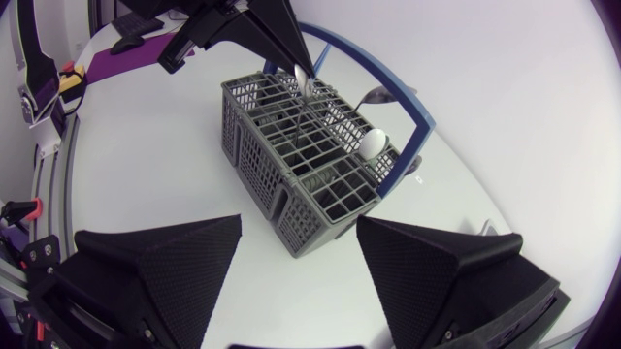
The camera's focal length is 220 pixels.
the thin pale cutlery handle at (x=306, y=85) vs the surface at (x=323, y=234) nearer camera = The thin pale cutlery handle at (x=306, y=85).
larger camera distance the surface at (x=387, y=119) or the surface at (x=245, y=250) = The surface at (x=387, y=119).
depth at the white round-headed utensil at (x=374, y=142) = 22 centimeters.
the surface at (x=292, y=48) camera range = 14 centimeters.
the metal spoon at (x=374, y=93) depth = 20 centimeters.
